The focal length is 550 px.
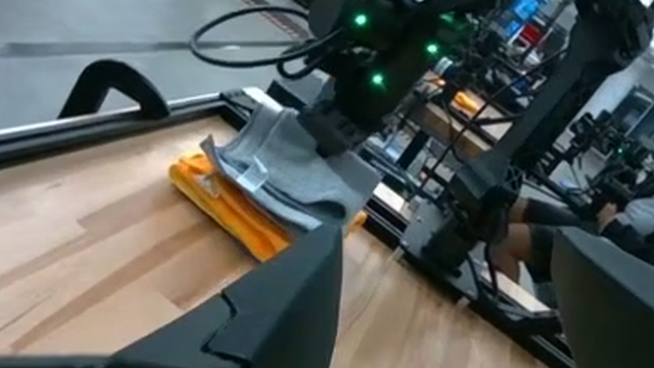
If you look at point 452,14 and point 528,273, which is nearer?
point 452,14

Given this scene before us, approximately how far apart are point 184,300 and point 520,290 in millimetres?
455

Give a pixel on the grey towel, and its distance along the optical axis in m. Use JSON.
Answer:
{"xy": [286, 171], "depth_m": 0.600}

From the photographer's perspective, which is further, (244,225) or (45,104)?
(45,104)

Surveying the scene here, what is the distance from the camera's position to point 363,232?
0.74 m

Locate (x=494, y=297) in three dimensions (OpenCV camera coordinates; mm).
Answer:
(230, 155, 736)

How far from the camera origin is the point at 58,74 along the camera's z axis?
2461mm

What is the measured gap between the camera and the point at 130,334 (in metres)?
0.41

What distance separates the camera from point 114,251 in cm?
47.2

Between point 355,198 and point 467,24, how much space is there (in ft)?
0.73

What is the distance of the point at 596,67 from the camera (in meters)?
0.56

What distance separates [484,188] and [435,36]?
9.56 inches

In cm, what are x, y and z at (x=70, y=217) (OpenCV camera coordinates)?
(-20.2, 2.6, 47.6)

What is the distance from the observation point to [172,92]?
114.69 inches

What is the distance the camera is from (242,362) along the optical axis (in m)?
0.06

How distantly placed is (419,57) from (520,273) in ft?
1.17

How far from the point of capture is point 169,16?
12.457 feet
